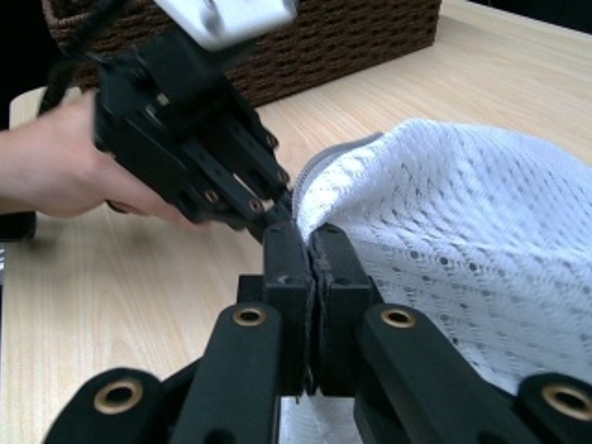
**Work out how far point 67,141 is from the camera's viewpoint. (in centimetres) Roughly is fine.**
20

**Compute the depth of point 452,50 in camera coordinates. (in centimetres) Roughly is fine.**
45

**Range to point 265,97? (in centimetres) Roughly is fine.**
40

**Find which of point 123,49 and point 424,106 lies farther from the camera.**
point 424,106

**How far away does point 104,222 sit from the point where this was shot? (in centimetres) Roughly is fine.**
30

